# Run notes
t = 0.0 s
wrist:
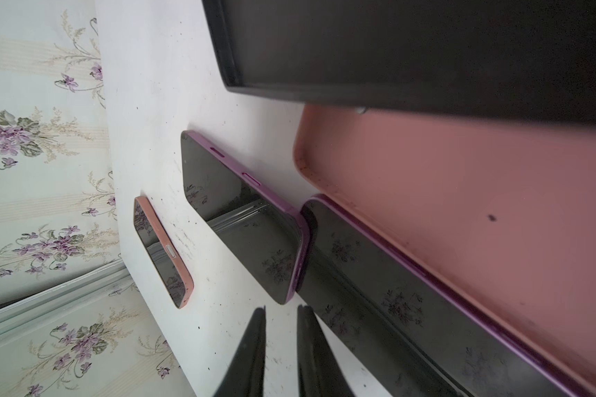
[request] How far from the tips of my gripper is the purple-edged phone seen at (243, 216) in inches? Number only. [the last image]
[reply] 3
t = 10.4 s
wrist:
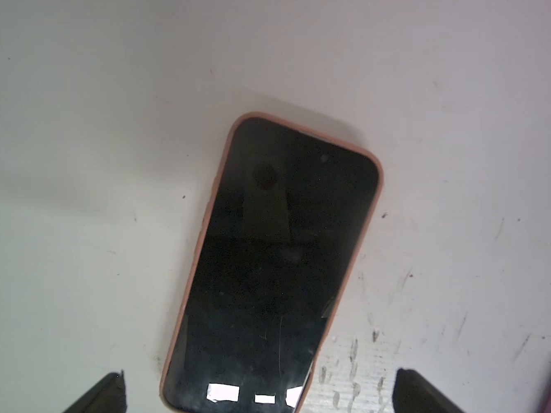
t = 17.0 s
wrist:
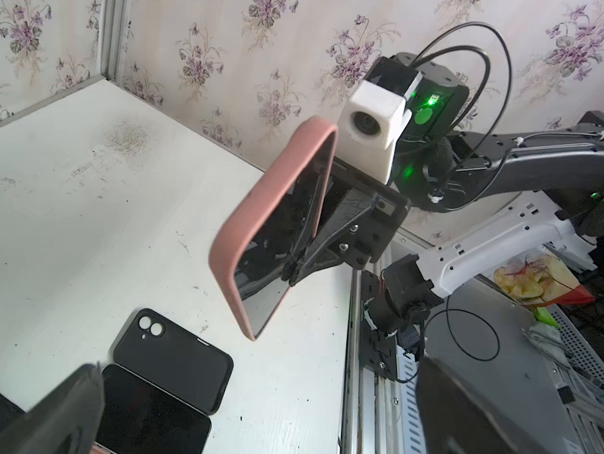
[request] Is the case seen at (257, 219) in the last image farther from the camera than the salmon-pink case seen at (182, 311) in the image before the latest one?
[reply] no
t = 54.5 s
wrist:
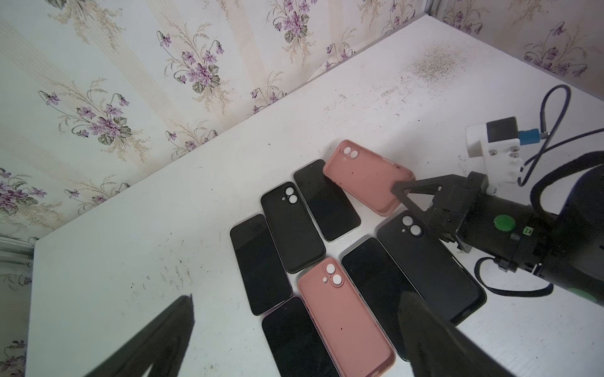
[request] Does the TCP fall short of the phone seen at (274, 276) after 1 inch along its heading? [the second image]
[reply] yes
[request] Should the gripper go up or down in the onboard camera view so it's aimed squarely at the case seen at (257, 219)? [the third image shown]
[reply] up
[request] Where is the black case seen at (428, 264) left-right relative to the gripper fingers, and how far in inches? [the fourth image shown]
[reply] 8 right
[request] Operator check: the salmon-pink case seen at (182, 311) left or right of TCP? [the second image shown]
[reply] left
